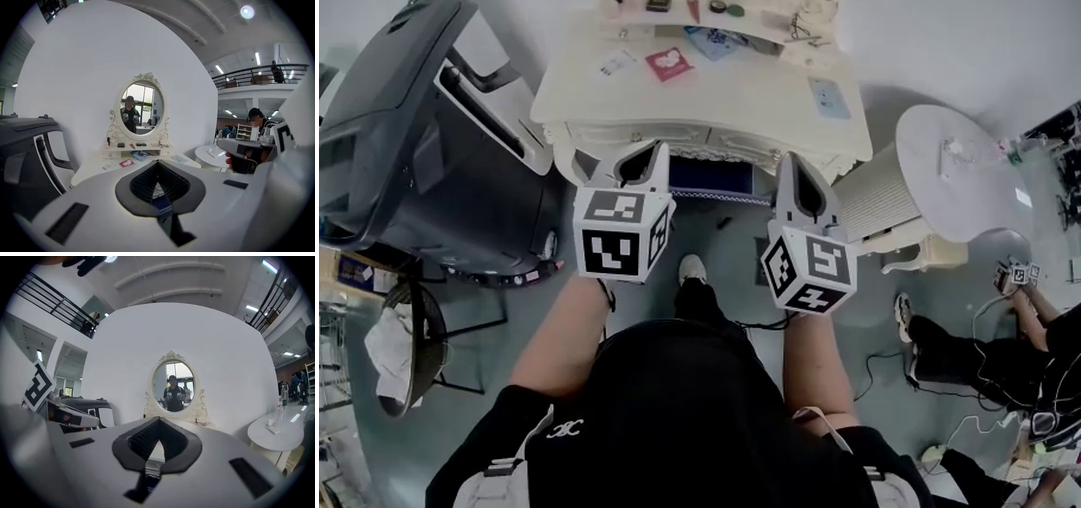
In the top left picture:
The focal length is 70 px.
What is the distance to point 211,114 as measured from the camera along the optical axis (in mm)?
1386

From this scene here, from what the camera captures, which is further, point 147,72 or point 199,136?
point 199,136

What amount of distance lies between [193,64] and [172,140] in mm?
1342

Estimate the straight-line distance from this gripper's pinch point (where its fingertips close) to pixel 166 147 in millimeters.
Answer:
697

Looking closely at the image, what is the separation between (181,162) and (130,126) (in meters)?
0.615

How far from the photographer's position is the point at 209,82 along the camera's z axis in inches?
50.45

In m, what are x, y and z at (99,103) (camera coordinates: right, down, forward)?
(-0.519, -0.195, 0.556)

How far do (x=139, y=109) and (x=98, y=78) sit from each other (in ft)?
1.671

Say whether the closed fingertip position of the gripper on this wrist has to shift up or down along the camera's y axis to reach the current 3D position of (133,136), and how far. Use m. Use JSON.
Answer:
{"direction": "down", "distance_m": 0.061}

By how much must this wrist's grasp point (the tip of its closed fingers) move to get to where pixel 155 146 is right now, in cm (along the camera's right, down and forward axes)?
(-1.9, 17.0, 65.0)

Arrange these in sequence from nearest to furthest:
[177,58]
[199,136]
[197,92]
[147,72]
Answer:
[147,72]
[177,58]
[197,92]
[199,136]

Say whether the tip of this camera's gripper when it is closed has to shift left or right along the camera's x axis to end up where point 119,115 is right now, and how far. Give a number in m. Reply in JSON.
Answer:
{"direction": "left", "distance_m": 0.358}

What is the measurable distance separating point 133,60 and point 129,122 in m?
0.662

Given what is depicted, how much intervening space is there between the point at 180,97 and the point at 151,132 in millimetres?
578

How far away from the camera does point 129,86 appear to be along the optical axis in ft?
2.139

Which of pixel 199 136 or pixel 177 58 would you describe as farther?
pixel 199 136

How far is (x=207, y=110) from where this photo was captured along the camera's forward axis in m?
1.290

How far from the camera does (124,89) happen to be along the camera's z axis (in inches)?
24.69

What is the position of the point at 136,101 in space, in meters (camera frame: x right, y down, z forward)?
(-0.203, -0.242, 0.712)

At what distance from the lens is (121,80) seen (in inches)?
23.91

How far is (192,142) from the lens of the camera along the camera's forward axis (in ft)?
3.741

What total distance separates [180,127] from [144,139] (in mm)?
503

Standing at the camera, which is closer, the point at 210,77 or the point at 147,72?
the point at 147,72

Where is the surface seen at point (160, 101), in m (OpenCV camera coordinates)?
(0.045, -0.275, 0.821)

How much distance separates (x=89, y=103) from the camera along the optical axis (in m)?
0.520

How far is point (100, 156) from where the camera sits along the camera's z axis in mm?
510

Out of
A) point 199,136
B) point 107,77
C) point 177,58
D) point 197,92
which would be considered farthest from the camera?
point 199,136
